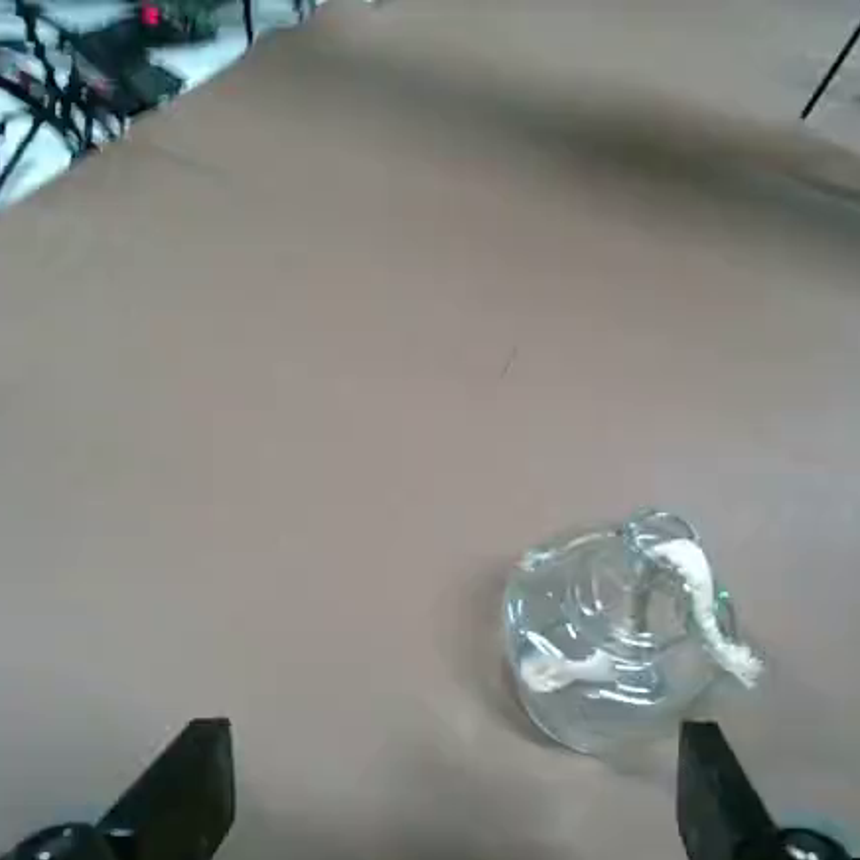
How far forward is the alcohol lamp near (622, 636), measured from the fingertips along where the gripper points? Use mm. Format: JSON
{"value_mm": 89}

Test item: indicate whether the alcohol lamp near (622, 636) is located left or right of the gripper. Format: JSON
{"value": "right"}

